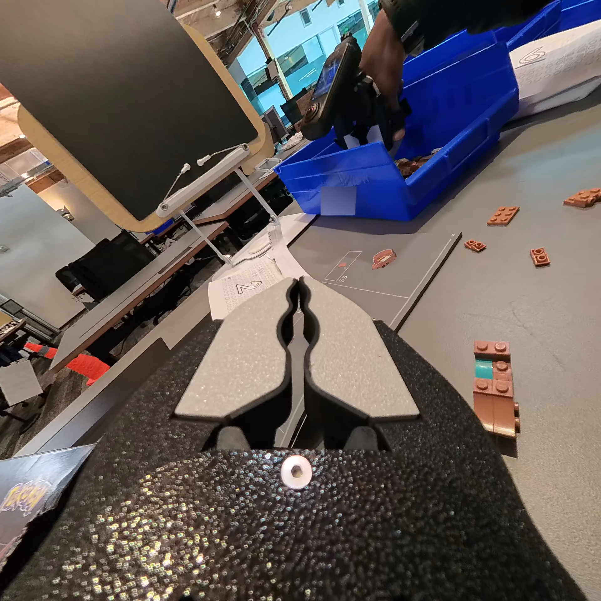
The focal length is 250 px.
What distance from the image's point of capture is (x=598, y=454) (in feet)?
0.358

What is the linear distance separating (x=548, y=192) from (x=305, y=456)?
1.035 ft

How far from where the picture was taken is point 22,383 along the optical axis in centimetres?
294.5

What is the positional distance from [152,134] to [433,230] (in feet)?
1.555

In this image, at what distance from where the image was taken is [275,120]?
266.7 cm

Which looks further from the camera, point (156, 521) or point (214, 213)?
point (214, 213)

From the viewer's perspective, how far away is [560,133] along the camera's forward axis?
0.929ft

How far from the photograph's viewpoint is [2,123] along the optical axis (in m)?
4.188

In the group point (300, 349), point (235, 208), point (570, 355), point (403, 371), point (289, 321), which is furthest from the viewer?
point (235, 208)

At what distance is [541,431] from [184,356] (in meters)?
0.167

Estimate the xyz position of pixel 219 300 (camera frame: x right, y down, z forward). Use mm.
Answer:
(-116, 0, 362)

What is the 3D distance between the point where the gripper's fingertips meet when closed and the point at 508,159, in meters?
0.332

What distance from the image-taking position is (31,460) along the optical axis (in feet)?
0.676

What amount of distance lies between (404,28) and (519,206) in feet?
0.867

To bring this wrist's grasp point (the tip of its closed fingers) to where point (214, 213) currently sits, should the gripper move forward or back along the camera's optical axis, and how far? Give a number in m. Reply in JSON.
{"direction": "forward", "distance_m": 1.639}

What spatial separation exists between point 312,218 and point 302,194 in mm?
47

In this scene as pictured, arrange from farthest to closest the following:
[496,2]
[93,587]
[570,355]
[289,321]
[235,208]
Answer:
[235,208] > [496,2] > [570,355] > [289,321] > [93,587]

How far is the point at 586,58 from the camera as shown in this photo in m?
0.300

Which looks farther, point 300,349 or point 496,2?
point 496,2

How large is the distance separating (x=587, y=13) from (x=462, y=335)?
75.3cm

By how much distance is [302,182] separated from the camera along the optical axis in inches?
16.77

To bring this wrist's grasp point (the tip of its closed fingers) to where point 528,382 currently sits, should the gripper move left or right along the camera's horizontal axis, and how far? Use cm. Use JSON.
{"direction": "right", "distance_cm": 12.7}

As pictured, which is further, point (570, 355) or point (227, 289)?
point (227, 289)

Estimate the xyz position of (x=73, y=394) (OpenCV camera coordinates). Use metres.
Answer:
(-2.556, 1.057, 2.834)

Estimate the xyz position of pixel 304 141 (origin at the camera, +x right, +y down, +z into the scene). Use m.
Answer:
(0.036, -1.347, 2.134)

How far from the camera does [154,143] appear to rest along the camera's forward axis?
0.432 m

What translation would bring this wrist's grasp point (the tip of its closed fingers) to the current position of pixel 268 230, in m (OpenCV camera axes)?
(-0.053, -0.107, 0.279)
